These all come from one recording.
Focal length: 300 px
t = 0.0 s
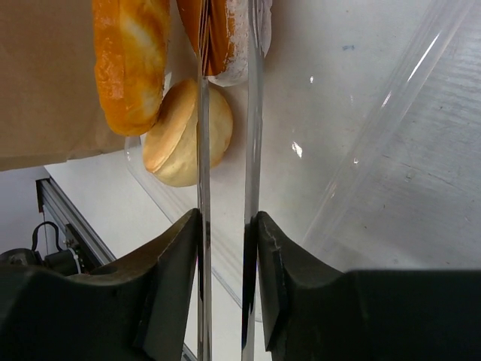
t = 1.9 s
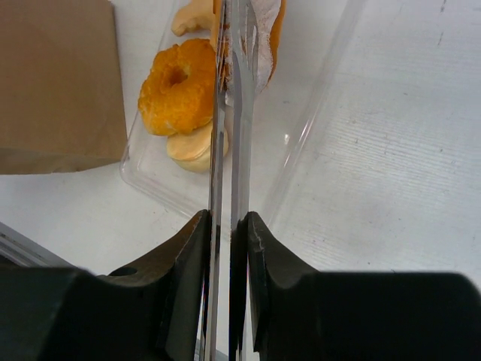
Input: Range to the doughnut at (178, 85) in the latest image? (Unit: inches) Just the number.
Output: 13.4
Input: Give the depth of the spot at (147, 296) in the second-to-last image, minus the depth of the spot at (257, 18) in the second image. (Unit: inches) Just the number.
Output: -3.2
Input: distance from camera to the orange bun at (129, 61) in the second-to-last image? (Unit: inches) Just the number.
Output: 6.3
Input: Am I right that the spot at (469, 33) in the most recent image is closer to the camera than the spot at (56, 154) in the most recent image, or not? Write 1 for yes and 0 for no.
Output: 1
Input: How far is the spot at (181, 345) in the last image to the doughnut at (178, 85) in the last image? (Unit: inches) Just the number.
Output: 12.1
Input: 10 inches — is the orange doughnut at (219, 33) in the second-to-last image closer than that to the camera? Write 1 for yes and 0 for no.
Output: 1
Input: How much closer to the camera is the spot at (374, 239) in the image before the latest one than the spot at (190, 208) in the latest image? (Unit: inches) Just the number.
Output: 9.7
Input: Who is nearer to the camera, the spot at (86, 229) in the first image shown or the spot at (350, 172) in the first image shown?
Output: spot at (350, 172) in the first image shown
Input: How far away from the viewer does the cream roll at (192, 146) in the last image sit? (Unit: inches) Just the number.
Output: 13.4
